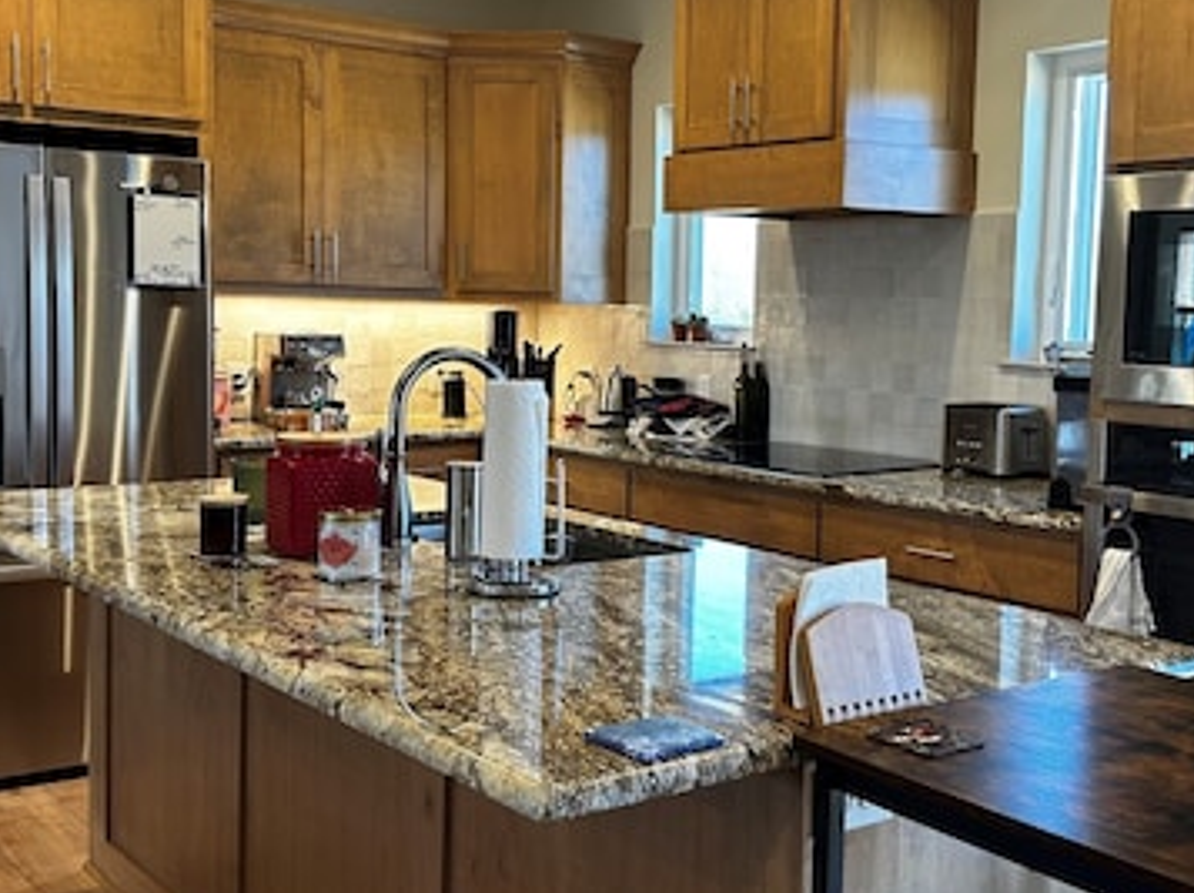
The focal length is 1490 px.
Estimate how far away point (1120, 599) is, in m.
2.830
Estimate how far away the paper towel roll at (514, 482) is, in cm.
219.3
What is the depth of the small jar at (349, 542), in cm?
228.5
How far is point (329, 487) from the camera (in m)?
2.477
